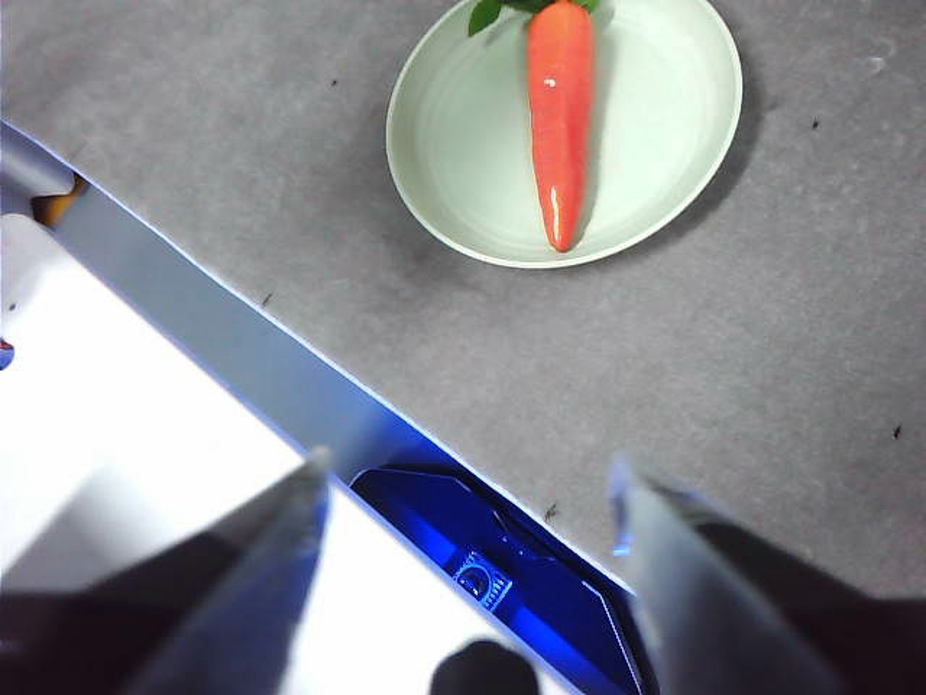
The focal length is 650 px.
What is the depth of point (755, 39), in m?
0.371
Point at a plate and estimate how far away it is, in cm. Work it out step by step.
Pixel: (651, 131)
Edges: (387, 134), (734, 134)
Apparent span = 734 - 387 = 347 px
Real span ~ 19.3 cm
Distance from the camera = focal length * real span / apparent span = 650 * 19.3 / 347 = 36.2 cm
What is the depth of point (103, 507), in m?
0.388
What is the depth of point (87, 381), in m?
0.426
